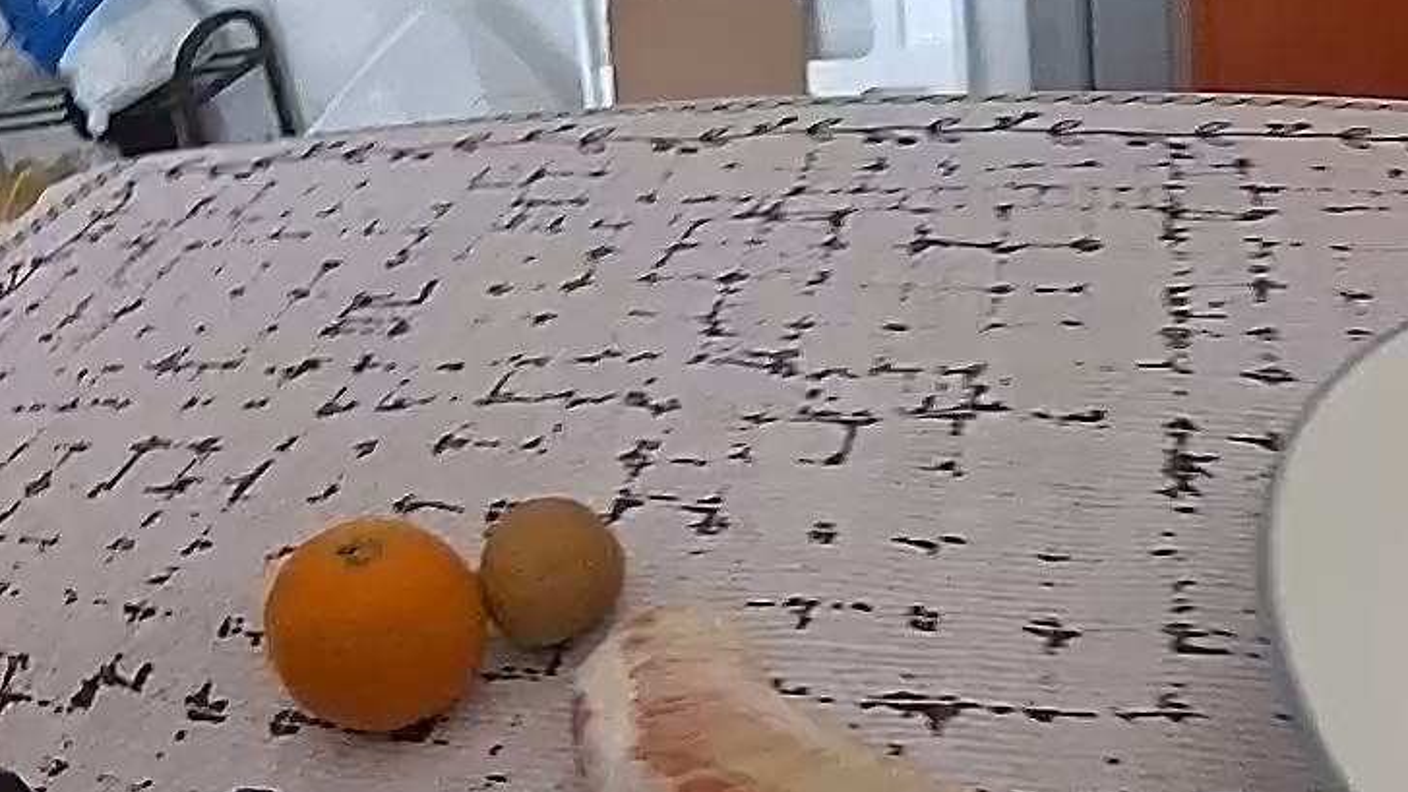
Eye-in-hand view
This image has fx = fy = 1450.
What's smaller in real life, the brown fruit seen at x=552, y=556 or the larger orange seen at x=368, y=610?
The brown fruit.
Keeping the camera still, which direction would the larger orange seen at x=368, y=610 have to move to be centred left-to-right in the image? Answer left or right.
Right.
